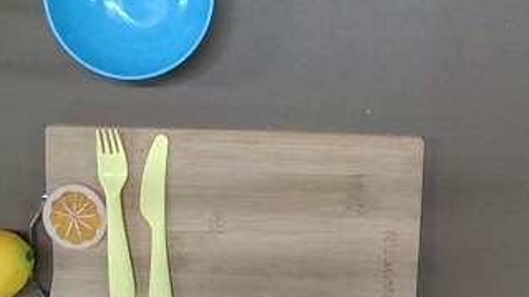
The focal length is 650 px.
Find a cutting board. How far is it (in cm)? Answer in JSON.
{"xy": [294, 229], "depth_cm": 56.8}
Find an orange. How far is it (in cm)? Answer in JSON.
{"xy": [72, 214], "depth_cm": 56.3}
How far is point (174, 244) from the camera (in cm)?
56.9
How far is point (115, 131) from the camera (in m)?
0.554
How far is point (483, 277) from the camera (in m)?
0.584
